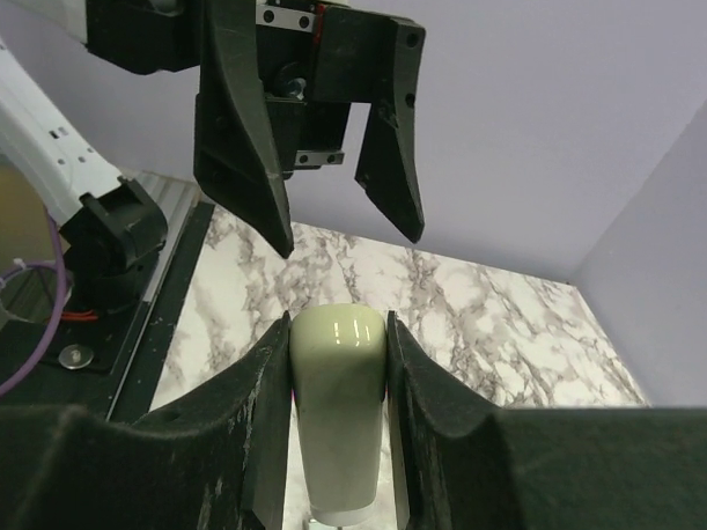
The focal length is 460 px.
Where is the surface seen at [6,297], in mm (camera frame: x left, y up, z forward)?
(374, -36, 489)

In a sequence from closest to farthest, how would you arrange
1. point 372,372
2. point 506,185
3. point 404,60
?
point 372,372
point 404,60
point 506,185

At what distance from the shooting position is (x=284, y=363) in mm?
121

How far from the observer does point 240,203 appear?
0.242 metres

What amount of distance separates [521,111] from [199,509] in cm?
76.3

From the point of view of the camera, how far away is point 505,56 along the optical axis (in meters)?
0.659

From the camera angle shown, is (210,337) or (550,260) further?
(550,260)

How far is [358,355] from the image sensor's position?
0.122 m

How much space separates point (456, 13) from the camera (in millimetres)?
621

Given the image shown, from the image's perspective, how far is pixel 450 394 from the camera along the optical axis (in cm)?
8.6

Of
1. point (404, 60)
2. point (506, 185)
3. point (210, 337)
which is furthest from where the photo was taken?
point (506, 185)

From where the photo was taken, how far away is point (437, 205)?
31.90 inches

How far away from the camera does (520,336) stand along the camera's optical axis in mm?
723

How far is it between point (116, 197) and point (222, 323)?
0.628ft

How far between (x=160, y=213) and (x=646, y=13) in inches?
27.67

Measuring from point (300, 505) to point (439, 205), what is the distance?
21.67 inches

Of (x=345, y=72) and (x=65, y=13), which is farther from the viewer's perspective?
(x=65, y=13)

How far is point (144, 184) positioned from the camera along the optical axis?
719mm

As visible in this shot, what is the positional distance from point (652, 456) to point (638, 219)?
920 millimetres

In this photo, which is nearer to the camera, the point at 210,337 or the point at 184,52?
the point at 184,52

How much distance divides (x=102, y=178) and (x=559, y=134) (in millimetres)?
668

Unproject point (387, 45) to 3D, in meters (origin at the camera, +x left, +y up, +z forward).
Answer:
(-0.019, 0.126, 0.262)

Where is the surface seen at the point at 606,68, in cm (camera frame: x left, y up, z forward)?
(-38.3, 29.7, 67.9)
